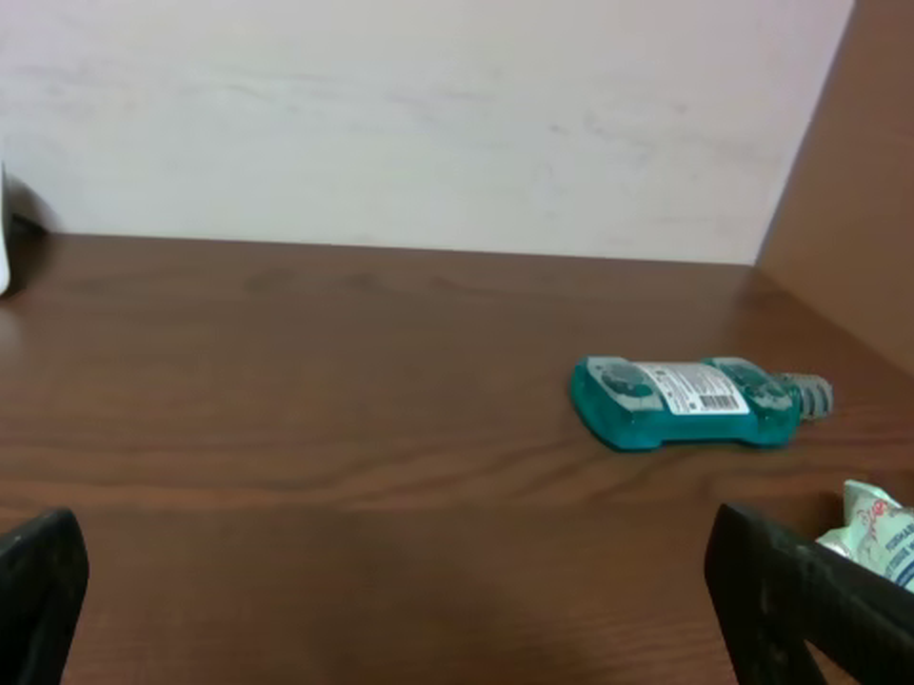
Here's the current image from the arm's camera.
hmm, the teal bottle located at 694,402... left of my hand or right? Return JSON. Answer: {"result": "right"}
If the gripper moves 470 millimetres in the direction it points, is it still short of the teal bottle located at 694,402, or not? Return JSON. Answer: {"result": false}
